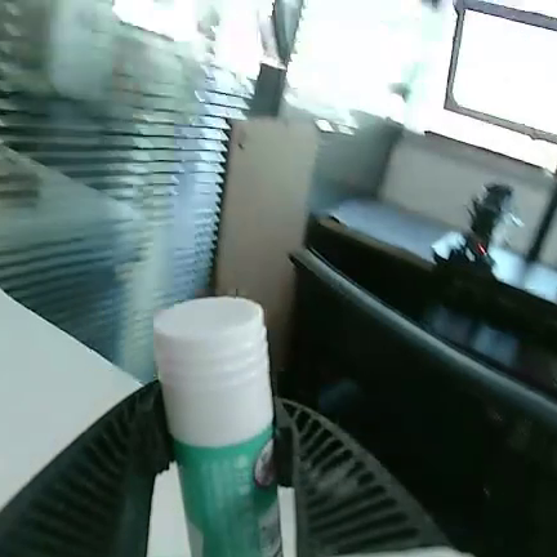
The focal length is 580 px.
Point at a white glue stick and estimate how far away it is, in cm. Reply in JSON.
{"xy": [212, 341], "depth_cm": 11.2}
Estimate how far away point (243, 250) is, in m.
1.311
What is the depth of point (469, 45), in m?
1.410
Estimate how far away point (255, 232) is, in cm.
133.9
